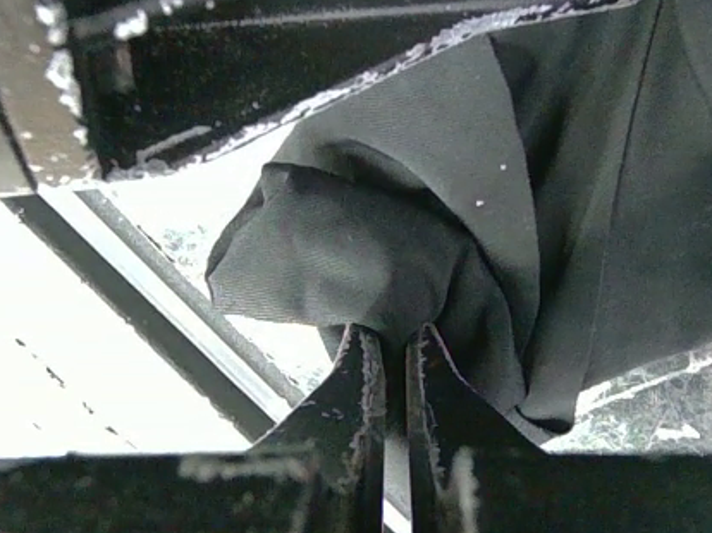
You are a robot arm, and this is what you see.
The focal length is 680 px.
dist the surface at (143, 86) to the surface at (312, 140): 7.4 centimeters
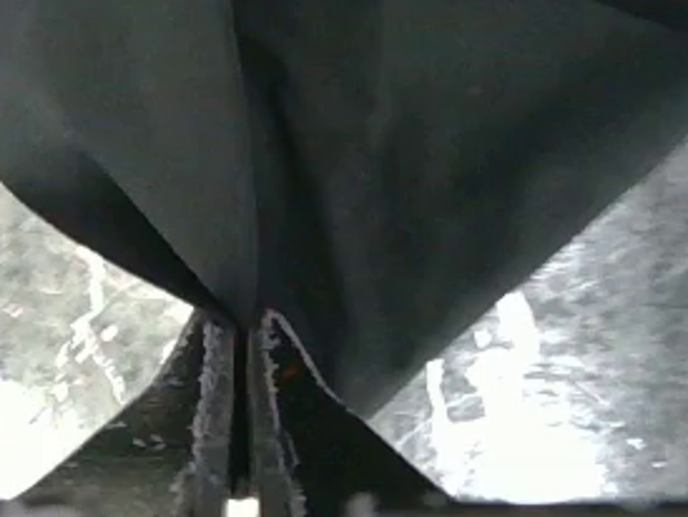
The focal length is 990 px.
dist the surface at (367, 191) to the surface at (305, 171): 1.1 centimeters
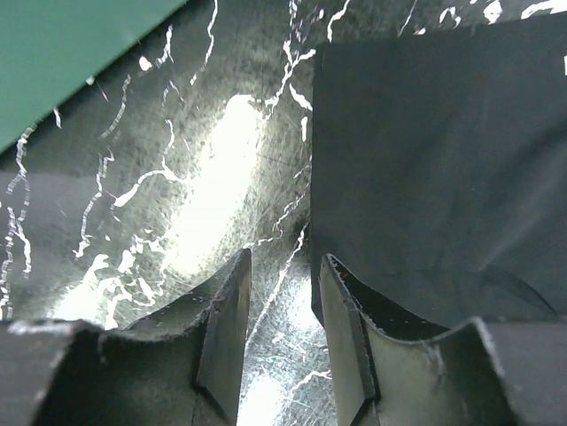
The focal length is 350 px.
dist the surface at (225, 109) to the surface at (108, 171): 7.8 centimeters
